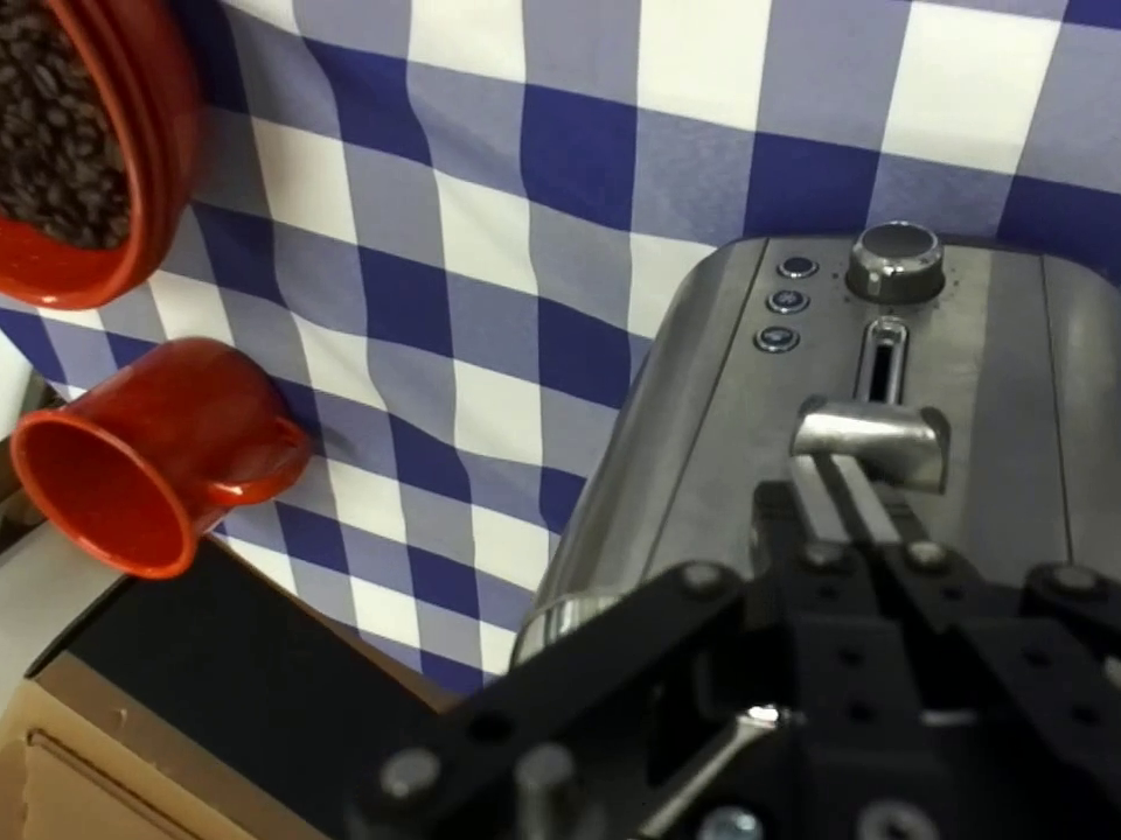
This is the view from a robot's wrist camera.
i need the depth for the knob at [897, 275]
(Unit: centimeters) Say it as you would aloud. twenty-four centimetres
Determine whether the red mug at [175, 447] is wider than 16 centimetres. no
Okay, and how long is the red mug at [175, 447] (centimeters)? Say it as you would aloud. twelve centimetres
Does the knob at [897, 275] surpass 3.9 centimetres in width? no
